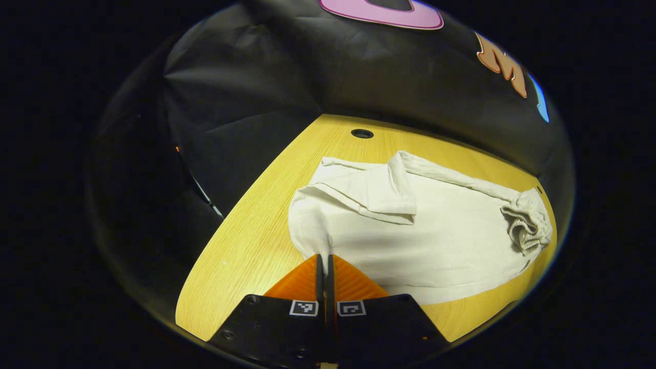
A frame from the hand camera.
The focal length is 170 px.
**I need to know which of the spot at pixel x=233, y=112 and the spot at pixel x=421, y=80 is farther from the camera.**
The spot at pixel x=233, y=112

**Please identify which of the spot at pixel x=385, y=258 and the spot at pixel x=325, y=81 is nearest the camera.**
The spot at pixel x=385, y=258

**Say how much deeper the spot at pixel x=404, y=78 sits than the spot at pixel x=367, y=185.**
~7 cm

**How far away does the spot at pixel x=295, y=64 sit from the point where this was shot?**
~30 cm

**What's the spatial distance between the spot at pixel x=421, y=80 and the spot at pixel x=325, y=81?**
~24 cm

